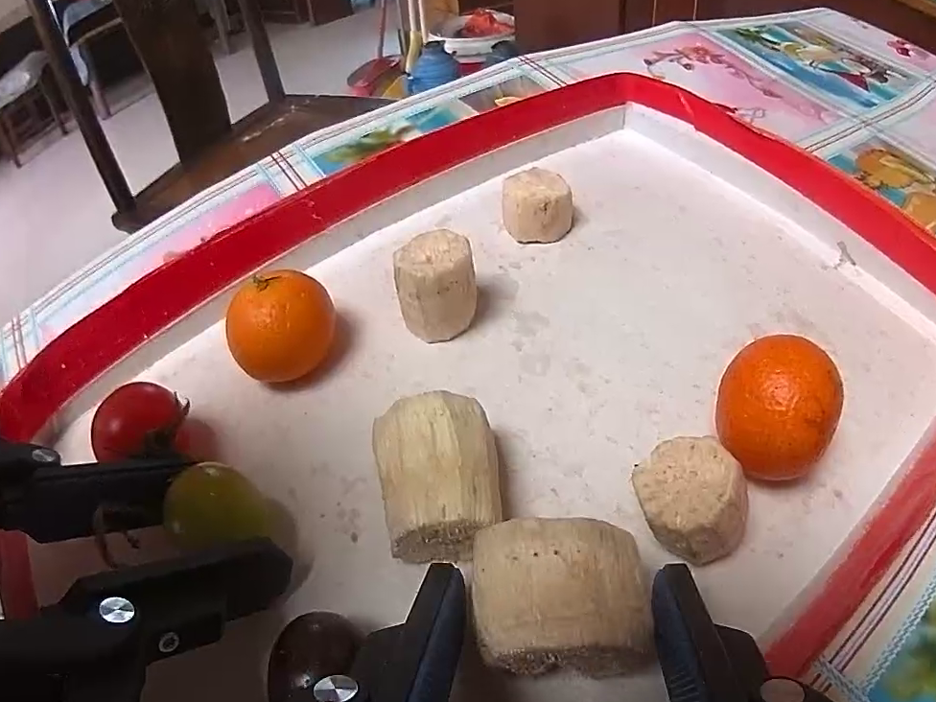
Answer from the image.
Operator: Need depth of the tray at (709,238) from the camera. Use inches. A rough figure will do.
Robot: 8 inches
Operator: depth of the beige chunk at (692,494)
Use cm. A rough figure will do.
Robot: 12 centimeters
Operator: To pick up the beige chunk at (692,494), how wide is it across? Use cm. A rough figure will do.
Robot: 2 centimeters
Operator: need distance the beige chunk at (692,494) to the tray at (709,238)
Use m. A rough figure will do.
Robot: 0.12 meters
